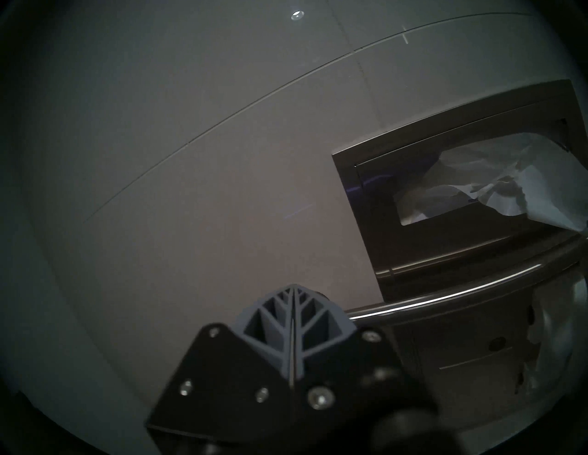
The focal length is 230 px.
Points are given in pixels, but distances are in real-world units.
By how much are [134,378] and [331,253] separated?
95.7 centimetres

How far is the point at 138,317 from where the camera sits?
0.574 meters

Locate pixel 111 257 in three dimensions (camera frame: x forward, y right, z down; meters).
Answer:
(0.523, -0.477, 0.076)

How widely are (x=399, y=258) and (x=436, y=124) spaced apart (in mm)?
200

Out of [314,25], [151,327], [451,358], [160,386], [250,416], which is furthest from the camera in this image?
[160,386]

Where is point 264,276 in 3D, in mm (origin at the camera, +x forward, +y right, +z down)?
(417, -54, 90)

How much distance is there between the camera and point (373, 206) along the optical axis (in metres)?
0.324

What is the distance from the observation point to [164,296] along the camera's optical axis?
0.510m

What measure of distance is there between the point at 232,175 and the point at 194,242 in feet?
0.538

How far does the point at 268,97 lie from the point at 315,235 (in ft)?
0.741

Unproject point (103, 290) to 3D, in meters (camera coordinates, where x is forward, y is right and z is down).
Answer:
(0.584, -0.572, 0.186)

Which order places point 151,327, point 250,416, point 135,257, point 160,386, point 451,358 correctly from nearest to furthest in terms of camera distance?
point 250,416
point 451,358
point 135,257
point 151,327
point 160,386

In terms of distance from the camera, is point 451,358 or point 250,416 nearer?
point 250,416

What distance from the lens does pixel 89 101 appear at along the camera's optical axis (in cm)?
39.5

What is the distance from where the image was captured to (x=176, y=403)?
0.165 ft

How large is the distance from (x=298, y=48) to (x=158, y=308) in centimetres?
63.0

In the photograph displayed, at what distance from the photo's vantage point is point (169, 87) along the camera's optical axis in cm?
34.7

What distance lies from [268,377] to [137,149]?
1.626 feet

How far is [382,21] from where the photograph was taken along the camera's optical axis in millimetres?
248

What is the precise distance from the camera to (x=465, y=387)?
1.256 feet

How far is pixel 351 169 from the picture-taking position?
315mm

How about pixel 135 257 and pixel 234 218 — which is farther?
pixel 135 257
